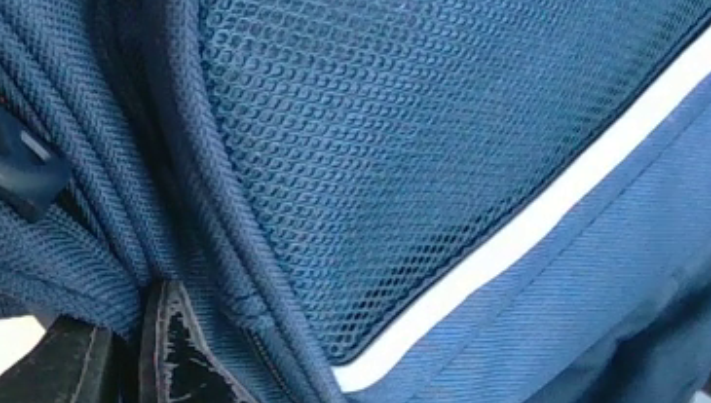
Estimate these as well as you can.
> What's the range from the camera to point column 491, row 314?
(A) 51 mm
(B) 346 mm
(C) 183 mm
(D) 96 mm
C
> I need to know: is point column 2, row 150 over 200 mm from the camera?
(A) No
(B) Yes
A
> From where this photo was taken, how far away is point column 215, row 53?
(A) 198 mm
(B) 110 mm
B
